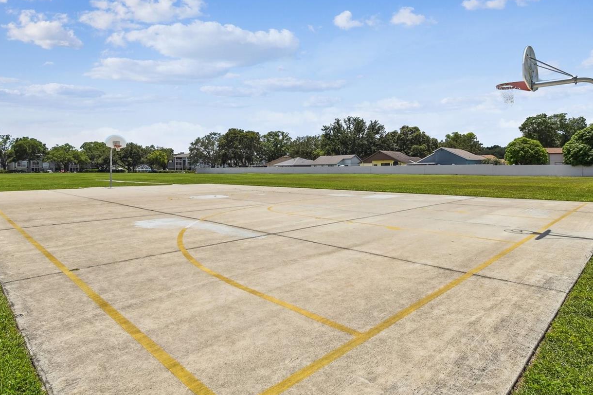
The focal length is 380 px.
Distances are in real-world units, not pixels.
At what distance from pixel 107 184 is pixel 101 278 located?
95.1 feet

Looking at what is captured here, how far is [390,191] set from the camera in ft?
70.1

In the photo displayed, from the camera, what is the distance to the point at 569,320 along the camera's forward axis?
13.4ft

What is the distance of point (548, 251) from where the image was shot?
23.3 feet

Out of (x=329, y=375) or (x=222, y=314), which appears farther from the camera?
(x=222, y=314)

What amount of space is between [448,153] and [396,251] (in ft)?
250

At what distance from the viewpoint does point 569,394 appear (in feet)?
9.42

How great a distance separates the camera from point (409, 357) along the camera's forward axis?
334 cm

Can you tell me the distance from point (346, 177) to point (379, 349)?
44187 mm

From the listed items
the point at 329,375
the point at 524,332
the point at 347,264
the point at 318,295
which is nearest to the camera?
the point at 329,375

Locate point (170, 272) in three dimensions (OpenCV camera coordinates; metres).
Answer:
(-1.89, 1.11, 5.63)

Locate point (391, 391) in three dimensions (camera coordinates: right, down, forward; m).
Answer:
(0.68, 1.40, 2.86)

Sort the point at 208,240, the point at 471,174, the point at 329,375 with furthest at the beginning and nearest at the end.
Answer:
the point at 471,174 > the point at 208,240 > the point at 329,375

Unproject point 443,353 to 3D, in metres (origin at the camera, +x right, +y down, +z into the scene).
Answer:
(1.27, 1.35, 3.41)

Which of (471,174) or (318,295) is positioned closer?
(318,295)

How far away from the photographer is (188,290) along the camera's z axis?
4899 mm

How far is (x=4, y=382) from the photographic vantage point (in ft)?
9.26

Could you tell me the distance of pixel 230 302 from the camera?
4.49 meters

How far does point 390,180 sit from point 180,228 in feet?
100

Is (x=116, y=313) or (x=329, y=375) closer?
(x=329, y=375)

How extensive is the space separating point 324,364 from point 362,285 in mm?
2024

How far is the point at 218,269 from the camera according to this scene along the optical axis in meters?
5.79

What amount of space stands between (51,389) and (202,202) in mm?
12786
